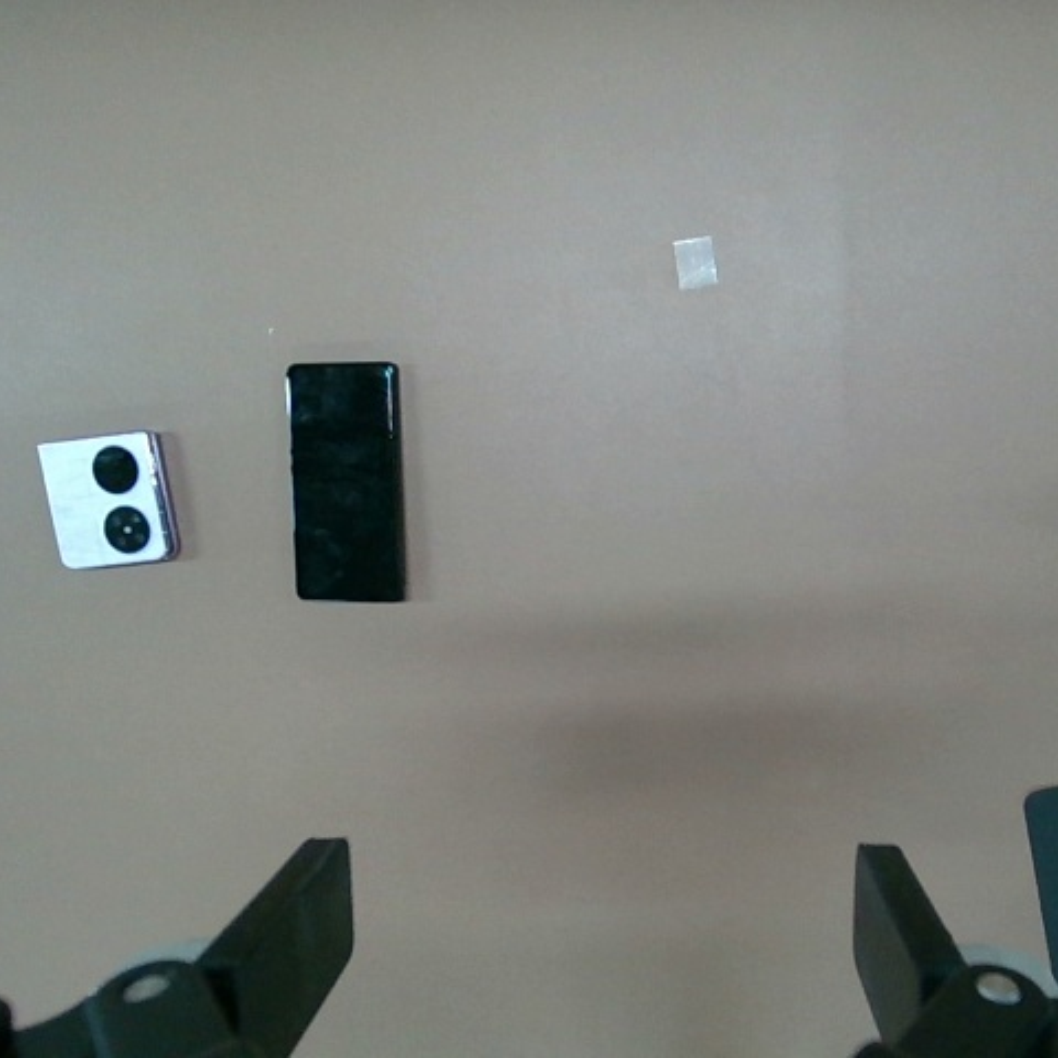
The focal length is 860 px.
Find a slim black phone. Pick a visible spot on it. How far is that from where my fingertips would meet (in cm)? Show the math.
Where the fingertips would meet: at (605, 861), depth ≈ 16.4 cm
Slim black phone: at (347, 424), depth ≈ 55.2 cm
Ahead = object depth − fingertip depth = 55.2 − 16.4 = 38.8 cm
Right of the fingertips ≈ -19.2 cm
Down from the fingertips ≈ -13.6 cm
Distance = √(ahead² + right² + down²) = √(38.8² + (-19.2)² + (-13.6)²) = 45.4 cm
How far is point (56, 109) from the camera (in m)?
0.54
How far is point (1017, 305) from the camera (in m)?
0.53
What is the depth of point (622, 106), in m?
0.52
